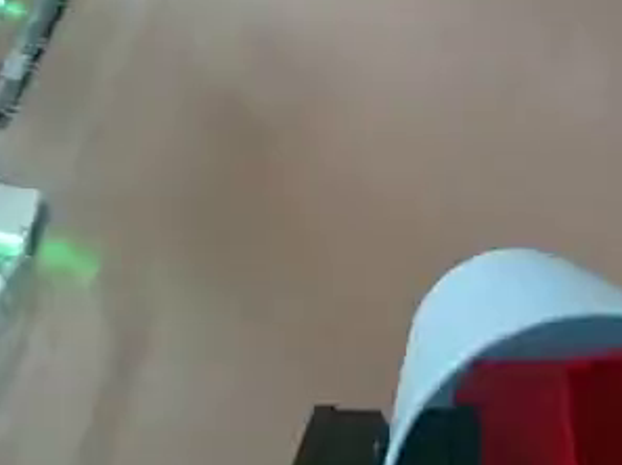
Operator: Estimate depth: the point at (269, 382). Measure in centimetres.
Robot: approximately 55.7 cm
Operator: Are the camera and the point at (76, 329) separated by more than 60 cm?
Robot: yes
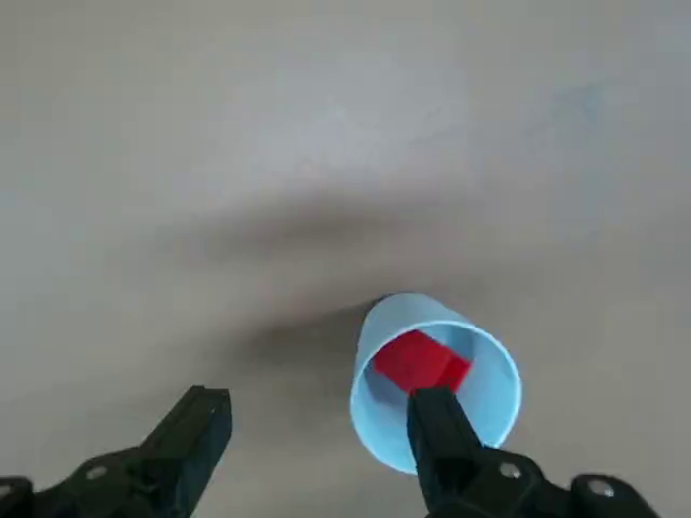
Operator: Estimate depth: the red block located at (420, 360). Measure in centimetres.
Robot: approximately 21.4 cm
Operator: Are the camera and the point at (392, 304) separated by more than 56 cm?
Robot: no
